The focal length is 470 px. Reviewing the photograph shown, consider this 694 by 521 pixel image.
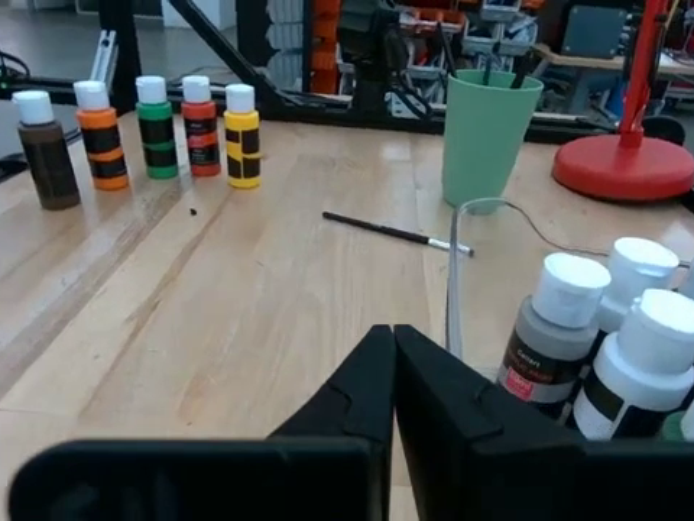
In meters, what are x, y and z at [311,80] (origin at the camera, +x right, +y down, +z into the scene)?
(-0.190, -0.970, 2.540)

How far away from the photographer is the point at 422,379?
7.8cm

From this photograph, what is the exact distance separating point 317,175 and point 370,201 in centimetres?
8.3

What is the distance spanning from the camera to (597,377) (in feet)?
0.644

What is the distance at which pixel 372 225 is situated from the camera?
43.5 centimetres

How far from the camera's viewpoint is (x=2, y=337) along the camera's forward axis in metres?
0.289

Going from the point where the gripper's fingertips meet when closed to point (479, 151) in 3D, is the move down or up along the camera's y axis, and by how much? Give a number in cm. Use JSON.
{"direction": "up", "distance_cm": 12.2}

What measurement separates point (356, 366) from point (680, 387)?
0.165 meters

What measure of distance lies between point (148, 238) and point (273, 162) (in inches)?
8.09

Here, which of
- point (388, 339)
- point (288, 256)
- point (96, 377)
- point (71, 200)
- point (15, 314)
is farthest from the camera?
point (71, 200)

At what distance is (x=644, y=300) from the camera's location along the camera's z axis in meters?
0.184

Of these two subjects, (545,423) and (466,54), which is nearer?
(545,423)

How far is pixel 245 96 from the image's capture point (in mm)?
447

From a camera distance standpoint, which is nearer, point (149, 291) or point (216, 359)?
point (216, 359)

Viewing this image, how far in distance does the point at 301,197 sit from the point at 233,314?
0.193 m

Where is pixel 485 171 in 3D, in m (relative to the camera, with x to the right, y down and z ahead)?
(0.134, -0.086, 0.456)

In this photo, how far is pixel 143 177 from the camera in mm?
505

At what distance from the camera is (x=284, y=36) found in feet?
8.192

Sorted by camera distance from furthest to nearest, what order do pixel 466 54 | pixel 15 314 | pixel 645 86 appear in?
pixel 466 54, pixel 645 86, pixel 15 314

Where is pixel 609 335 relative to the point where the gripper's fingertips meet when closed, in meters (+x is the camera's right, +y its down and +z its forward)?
(0.100, 0.012, 0.088)

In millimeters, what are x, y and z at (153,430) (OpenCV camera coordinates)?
(-100, 88, 241)

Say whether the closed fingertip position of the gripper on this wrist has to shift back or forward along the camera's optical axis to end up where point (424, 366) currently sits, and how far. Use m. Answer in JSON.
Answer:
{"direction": "back", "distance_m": 0.028}

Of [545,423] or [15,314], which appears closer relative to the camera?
[545,423]

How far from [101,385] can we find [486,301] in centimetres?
26.1

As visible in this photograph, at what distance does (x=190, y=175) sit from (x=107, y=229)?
0.131 meters

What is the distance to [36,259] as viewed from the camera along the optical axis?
36.2cm

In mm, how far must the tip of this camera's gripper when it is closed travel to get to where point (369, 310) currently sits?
227
